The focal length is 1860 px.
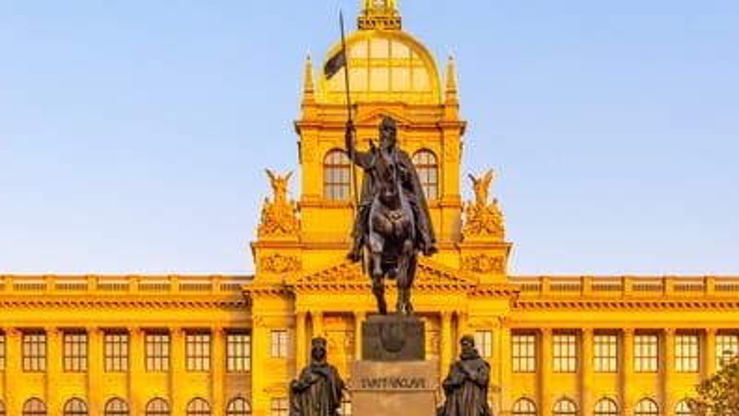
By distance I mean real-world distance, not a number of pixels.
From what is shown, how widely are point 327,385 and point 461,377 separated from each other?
2.45 m

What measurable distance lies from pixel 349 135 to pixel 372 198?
1345 mm

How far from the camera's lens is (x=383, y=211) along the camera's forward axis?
115ft

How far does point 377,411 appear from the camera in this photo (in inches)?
1320

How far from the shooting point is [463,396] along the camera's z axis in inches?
1318

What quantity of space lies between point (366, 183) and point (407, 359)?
3580 millimetres

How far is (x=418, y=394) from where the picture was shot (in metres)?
33.6

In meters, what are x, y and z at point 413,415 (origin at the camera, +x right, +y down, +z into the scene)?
(0.79, 3.72, 33.47)

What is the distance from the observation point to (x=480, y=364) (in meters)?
33.7

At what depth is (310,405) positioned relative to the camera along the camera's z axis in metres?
33.7

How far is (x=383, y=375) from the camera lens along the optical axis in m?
33.6

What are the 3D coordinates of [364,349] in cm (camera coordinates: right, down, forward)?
(-9, 260, 3415)

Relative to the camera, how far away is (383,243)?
3504 cm

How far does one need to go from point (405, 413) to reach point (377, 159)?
4855mm

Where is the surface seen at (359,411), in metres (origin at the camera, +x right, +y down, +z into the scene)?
(-0.18, 3.65, 33.44)

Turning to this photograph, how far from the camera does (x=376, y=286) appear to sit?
34639mm
